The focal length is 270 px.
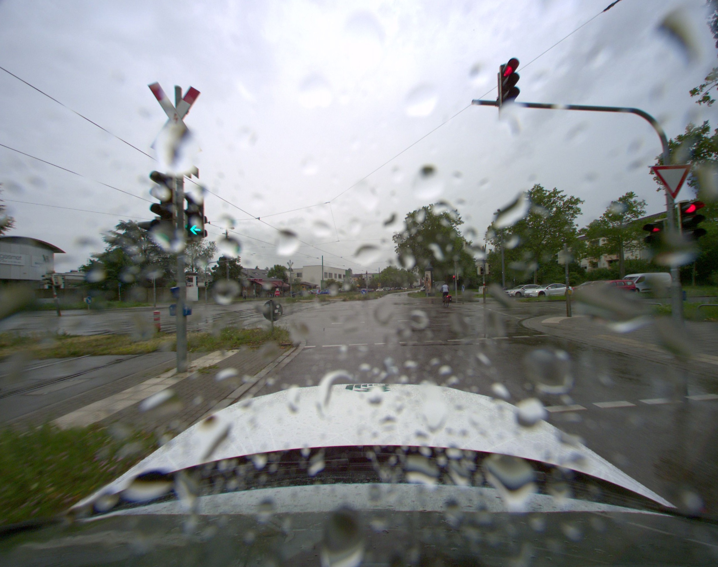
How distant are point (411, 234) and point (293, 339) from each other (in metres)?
42.3

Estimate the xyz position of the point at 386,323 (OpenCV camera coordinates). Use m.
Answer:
(0.92, 1.71, 11.28)

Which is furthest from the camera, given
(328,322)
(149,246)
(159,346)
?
(149,246)

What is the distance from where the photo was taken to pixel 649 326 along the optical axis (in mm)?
8340

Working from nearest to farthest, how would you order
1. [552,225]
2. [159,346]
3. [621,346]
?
[621,346] → [159,346] → [552,225]

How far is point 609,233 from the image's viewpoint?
119 ft

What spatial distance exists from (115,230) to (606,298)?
283 feet

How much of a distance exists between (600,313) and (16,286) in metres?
65.4

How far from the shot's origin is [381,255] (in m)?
32.1

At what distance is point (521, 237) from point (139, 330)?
141ft

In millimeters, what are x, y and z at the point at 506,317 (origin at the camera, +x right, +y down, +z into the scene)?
(6645, 1619, 12543)

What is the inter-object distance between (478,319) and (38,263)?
5940 centimetres

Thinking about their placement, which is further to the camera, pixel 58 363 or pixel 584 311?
pixel 584 311

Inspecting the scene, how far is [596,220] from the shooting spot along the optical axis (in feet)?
127

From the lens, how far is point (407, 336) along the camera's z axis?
26.7ft

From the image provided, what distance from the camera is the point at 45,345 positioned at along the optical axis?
7.84m

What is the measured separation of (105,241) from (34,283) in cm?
2275

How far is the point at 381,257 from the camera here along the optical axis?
3211cm

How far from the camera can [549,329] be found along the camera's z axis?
9.01 m

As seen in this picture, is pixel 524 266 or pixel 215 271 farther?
pixel 524 266

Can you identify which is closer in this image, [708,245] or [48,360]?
[48,360]

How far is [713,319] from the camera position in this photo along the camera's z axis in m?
8.76

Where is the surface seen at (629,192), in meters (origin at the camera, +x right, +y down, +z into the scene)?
(5.99, -1.98, 6.05)
